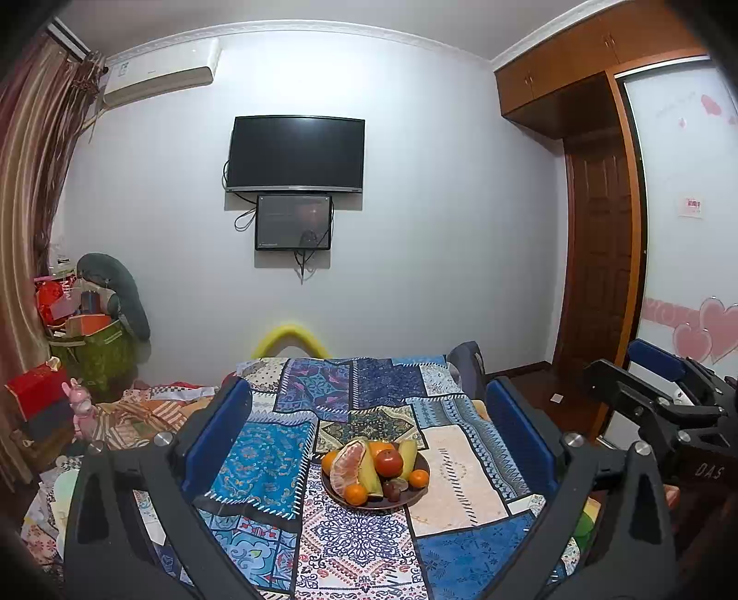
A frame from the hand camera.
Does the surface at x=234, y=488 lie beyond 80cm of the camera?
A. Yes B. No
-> B
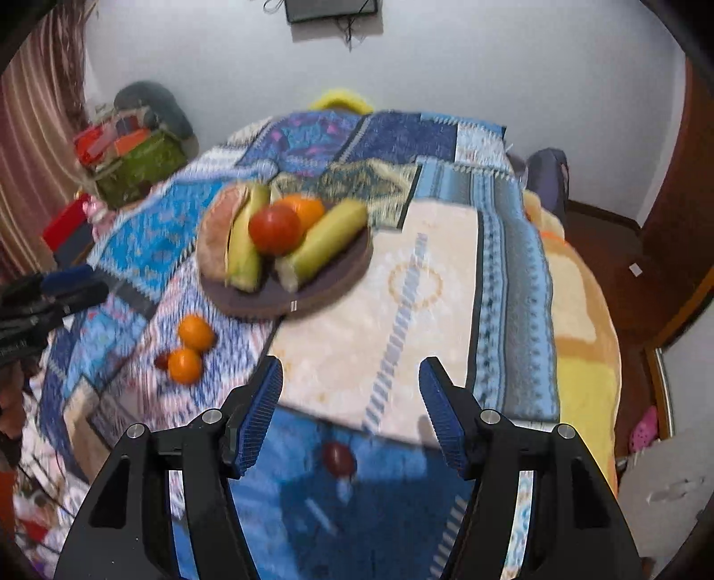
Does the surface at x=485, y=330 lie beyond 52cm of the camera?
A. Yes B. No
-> B
